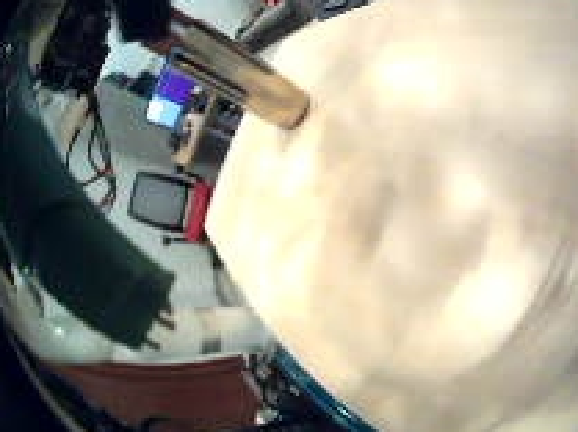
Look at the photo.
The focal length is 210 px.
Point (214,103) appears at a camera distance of 125.0 centimetres.
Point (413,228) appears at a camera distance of 18.5 centimetres.
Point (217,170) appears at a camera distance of 263.5 centimetres.
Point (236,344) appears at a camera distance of 46.6 centimetres.
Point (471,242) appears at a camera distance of 13.9 centimetres.
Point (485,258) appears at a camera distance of 12.7 centimetres.
